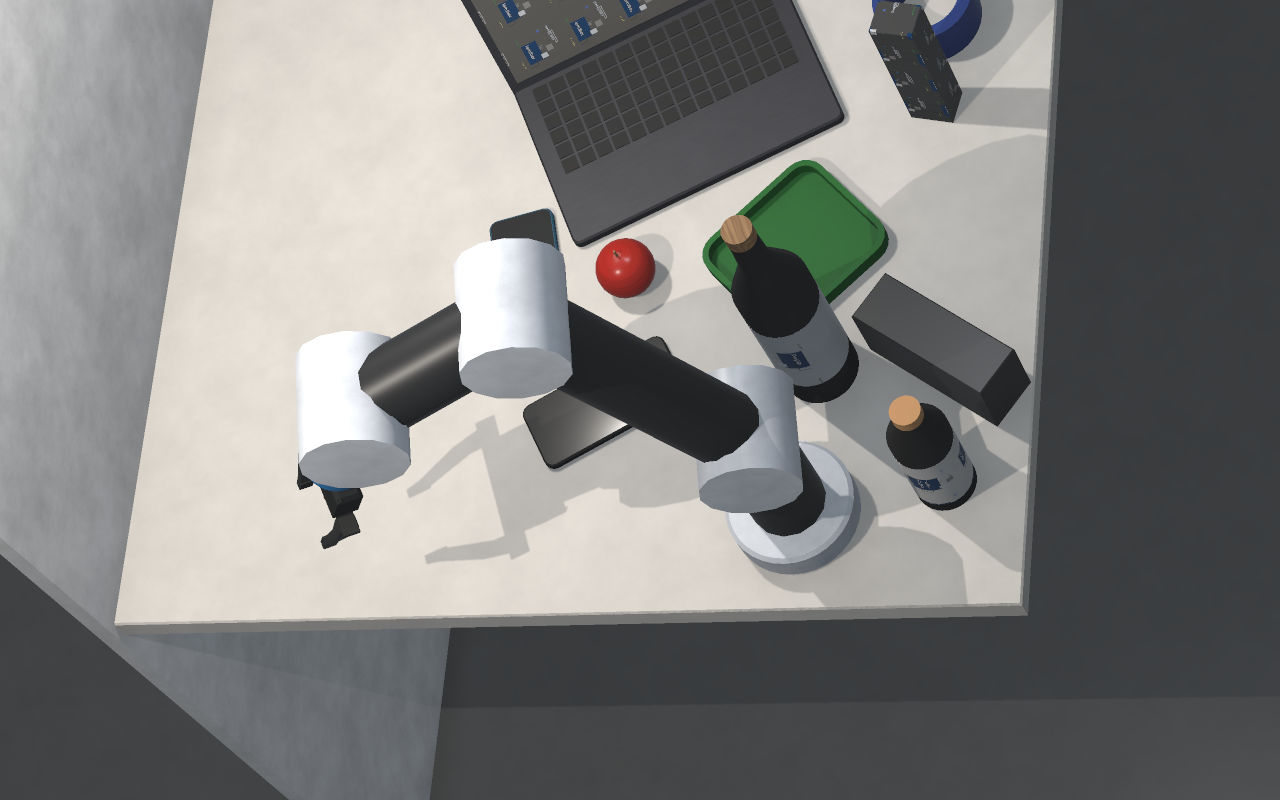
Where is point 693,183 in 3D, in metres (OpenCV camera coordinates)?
(0.054, -0.218, 3.860)

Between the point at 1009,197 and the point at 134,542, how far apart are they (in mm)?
951

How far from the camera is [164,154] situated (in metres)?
4.020

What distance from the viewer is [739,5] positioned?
3932mm

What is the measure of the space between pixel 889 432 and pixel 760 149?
43.0 centimetres

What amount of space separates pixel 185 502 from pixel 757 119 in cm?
69.8

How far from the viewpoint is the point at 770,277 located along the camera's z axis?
353.6 cm

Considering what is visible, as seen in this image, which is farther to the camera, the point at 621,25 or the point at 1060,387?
the point at 1060,387

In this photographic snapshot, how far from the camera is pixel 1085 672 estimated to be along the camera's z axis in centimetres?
448.5

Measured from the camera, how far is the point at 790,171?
3827mm

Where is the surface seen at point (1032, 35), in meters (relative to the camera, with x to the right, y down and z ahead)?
(0.392, -0.364, 3.827)

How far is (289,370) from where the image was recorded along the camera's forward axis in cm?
392.7

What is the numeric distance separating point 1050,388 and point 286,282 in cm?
110.3

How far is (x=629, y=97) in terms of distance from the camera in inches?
154.52

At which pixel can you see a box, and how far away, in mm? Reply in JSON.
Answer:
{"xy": [915, 61], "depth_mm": 3709}

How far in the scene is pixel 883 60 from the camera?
3728 millimetres

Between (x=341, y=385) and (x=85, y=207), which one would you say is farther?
(x=85, y=207)
